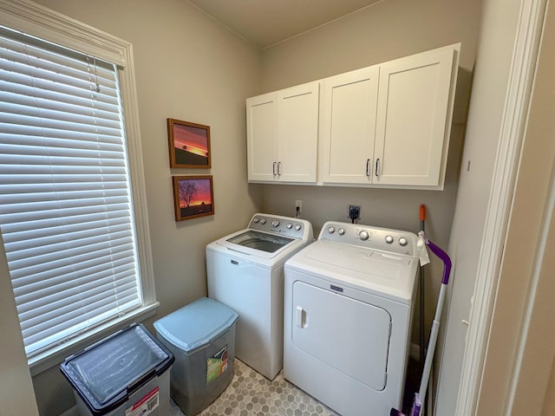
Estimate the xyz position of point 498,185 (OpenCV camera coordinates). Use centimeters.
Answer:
(46, -5, 44)

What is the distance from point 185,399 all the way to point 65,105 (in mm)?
1920

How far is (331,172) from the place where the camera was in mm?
1696

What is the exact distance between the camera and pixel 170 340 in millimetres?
1345

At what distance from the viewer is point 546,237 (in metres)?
0.36

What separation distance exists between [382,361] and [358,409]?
1.37ft

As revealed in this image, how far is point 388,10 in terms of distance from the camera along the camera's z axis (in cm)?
159

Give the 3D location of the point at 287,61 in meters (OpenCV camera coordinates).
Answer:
(0.10, -1.49, 2.14)

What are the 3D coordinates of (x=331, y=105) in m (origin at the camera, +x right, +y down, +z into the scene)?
(0.42, -0.79, 1.62)

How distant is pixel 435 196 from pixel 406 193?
0.63 feet

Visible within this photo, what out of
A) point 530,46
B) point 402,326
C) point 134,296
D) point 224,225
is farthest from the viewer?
point 224,225

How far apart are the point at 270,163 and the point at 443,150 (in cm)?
130

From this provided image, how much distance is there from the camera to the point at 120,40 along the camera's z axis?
4.20 ft

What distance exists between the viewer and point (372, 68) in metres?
1.43

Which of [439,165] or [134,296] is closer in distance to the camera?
[439,165]

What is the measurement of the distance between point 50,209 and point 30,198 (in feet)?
0.30

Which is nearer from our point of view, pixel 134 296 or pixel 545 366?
pixel 545 366

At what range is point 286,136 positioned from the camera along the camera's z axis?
1.87 m

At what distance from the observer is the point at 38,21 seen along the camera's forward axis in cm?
101

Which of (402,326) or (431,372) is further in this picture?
(431,372)

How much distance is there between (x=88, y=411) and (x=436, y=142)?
2.32 meters

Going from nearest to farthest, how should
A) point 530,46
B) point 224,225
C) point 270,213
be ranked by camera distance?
point 530,46 < point 224,225 < point 270,213

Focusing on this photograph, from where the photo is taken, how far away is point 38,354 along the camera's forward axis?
1.14 metres
